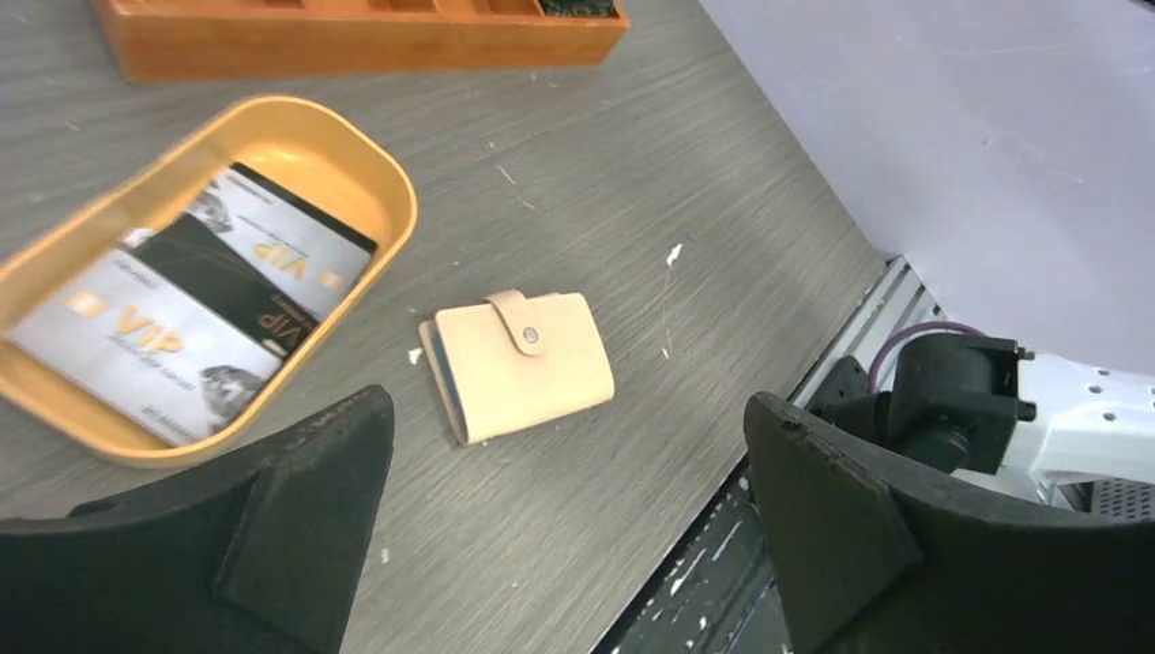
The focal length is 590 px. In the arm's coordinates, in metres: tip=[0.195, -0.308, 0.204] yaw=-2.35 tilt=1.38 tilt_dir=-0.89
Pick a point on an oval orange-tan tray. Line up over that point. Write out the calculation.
Oval orange-tan tray: pixel (282, 135)
Spot straight below the gripper: (379, 515)
Offset right in the image ~ -0.089 m
Offset up in the image ~ 0.187 m
Image right, in the arm's axes = (cos(yaw), sin(yaw)) = (cos(-2.35), sin(-2.35)) = (-0.703, -0.711)
Image up, in the arm's axes = (-sin(yaw), cos(yaw)) = (0.711, -0.703)
Move = offset right * image right + offset up * image up = -0.089 * (-0.703, -0.711) + 0.187 * (0.711, -0.703) = (0.196, -0.068) m
Goal = tip + move = (0.195, -0.308) + (0.196, -0.068) = (0.391, -0.376) m
Distance to move = sqrt(0.196**2 + (-0.068)**2) = 0.207 m
Already lined up (within 0.02 m)? 0.207 >= 0.02, so no
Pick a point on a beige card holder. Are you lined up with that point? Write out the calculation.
Beige card holder: pixel (515, 350)
Spot straight below the gripper: (379, 515)
Offset right in the image ~ 0.056 m
Offset up in the image ~ 0.094 m
Image right, in the arm's axes = (cos(yaw), sin(yaw)) = (cos(-2.35), sin(-2.35)) = (-0.703, -0.711)
Image up, in the arm's axes = (-sin(yaw), cos(yaw)) = (0.711, -0.703)
Move = offset right * image right + offset up * image up = 0.056 * (-0.703, -0.711) + 0.094 * (0.711, -0.703) = (0.027, -0.106) m
Goal = tip + move = (0.195, -0.308) + (0.027, -0.106) = (0.222, -0.414) m
Distance to move = sqrt(0.027**2 + (-0.106)**2) = 0.109 m
Lined up (within 0.02 m)? 0.109 >= 0.02, so no
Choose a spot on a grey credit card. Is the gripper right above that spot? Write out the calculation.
Grey credit card: pixel (307, 251)
Spot straight below the gripper: (379, 515)
Offset right in the image ~ -0.062 m
Offset up in the image ~ 0.127 m
Image right, in the arm's axes = (cos(yaw), sin(yaw)) = (cos(-2.35), sin(-2.35)) = (-0.703, -0.711)
Image up, in the arm's axes = (-sin(yaw), cos(yaw)) = (0.711, -0.703)
Move = offset right * image right + offset up * image up = -0.062 * (-0.703, -0.711) + 0.127 * (0.711, -0.703) = (0.134, -0.045) m
Goal = tip + move = (0.195, -0.308) + (0.134, -0.045) = (0.329, -0.353) m
Distance to move = sqrt(0.134**2 + (-0.045)**2) = 0.141 m
Lined up (within 0.02 m)? 0.141 >= 0.02, so no
